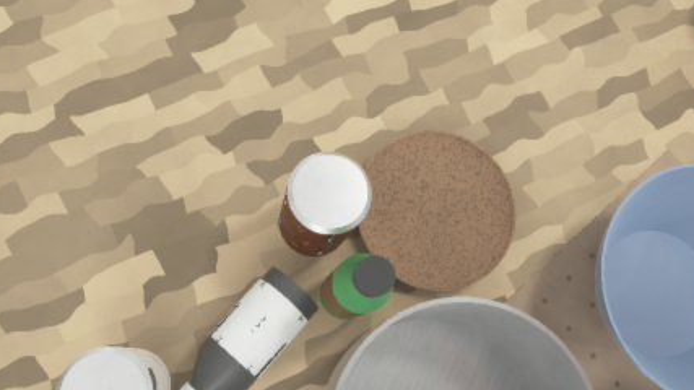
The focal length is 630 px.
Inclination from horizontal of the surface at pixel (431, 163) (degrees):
0
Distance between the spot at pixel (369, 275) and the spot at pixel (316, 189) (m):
0.080
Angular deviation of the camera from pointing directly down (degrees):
17
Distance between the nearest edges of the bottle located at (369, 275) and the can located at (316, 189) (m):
0.017
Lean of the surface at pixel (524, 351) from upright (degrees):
5
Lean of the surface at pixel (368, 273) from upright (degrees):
90
